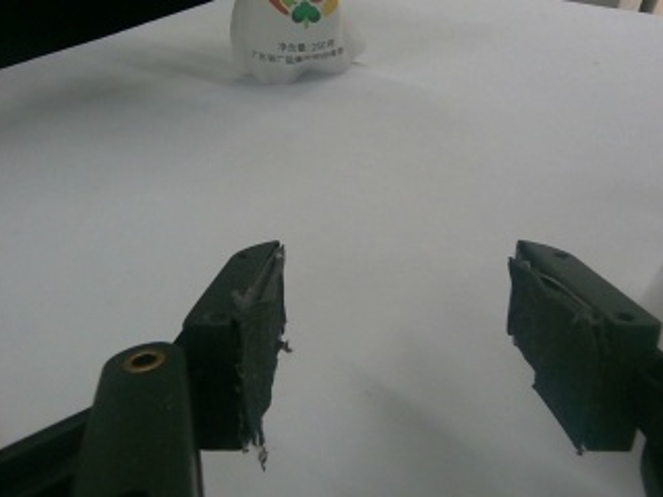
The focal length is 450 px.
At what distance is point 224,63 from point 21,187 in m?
0.16

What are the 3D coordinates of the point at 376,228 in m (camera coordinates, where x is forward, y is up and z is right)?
(0.195, 0.009, 0.020)

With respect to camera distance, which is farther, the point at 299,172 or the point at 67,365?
the point at 299,172

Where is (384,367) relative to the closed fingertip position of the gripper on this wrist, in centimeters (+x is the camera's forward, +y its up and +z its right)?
(3.5, -3.3, 0.2)

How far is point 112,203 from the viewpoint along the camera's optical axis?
0.719 ft

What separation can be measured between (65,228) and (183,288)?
0.240 feet

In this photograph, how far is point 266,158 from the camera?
238mm

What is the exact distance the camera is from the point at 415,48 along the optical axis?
332mm

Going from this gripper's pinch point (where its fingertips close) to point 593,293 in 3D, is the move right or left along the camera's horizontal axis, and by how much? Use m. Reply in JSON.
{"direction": "right", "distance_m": 0.029}

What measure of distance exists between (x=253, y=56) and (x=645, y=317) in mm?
276

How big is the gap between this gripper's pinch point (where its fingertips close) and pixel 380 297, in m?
0.06

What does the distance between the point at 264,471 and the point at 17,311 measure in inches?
4.58

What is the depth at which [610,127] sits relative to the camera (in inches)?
9.52

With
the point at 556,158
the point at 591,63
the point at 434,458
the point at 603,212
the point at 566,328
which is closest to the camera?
the point at 566,328

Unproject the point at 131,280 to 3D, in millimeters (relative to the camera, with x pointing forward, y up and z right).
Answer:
(183, -13, -78)

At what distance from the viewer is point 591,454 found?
122 millimetres

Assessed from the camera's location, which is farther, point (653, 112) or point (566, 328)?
point (653, 112)

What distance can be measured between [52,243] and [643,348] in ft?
0.71

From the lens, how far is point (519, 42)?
1.096 feet

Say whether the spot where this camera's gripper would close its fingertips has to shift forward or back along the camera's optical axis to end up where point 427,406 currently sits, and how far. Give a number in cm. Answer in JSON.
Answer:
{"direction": "forward", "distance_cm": 2.4}

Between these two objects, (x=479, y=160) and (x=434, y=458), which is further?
(x=479, y=160)

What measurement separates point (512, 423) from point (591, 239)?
0.09 metres

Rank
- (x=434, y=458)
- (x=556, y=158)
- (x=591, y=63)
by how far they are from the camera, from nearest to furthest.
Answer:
1. (x=434, y=458)
2. (x=556, y=158)
3. (x=591, y=63)

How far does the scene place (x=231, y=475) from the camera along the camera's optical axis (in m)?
0.13

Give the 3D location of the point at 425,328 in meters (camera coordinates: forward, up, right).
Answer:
(0.157, -0.028, 0.033)

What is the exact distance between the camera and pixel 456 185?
213 mm

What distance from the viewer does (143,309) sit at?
0.563 feet
